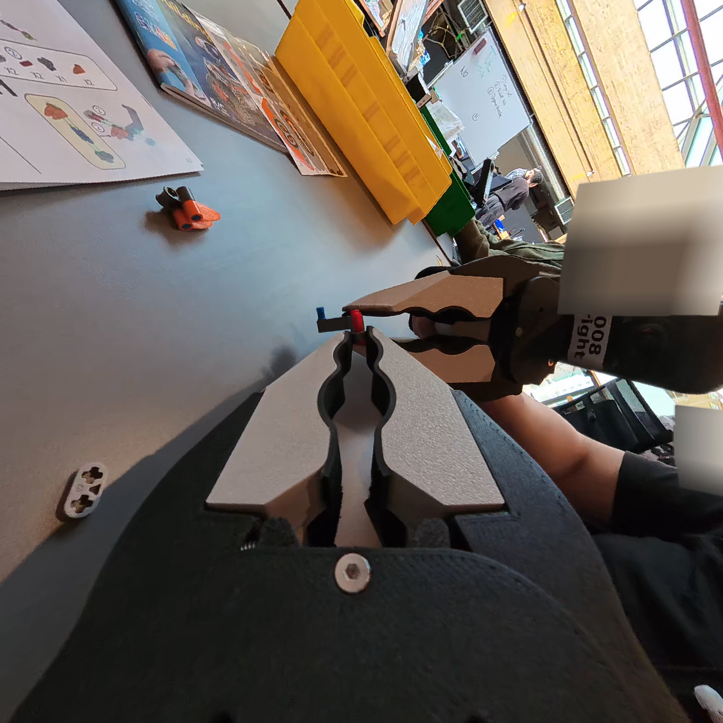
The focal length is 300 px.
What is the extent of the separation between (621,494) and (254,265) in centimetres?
43.4

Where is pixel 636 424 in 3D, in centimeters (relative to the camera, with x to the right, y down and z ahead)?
(123.2, 28.4, 135.6)

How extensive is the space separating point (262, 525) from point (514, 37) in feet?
24.765

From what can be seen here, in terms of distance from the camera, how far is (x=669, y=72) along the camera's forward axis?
4.603 m

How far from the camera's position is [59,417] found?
0.314 ft

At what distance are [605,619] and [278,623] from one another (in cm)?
5.1

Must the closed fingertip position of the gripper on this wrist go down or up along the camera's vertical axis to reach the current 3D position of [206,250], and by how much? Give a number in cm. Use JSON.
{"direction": "up", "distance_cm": 4.8}

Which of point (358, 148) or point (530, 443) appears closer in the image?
point (530, 443)

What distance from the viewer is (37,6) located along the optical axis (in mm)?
152

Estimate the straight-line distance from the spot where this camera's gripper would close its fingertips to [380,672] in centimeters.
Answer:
12.5

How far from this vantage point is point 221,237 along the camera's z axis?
183mm

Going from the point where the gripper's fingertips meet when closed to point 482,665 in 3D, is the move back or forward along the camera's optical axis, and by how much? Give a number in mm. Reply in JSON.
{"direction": "back", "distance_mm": 112}

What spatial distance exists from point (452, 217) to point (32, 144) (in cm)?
75.6

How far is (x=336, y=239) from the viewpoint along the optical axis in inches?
12.00

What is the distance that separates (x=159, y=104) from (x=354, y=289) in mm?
182

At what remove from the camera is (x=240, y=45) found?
31.9cm

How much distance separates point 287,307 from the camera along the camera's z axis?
7.99 inches

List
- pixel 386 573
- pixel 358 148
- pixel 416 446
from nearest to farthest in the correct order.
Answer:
pixel 386 573
pixel 416 446
pixel 358 148

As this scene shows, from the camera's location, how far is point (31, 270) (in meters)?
0.106

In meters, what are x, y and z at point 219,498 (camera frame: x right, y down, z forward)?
(-0.031, 0.030, 0.065)

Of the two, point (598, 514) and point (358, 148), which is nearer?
point (598, 514)

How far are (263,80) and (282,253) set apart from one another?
249 millimetres

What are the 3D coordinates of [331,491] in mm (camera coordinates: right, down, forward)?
(-8, 33, 77)

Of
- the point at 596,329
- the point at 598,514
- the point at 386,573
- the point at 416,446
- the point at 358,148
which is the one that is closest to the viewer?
the point at 386,573

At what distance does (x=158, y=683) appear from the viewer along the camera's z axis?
0.130ft

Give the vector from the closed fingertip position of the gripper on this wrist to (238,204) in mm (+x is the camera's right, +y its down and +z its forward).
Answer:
(-84, -94, 56)

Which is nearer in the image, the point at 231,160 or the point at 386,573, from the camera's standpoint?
the point at 386,573
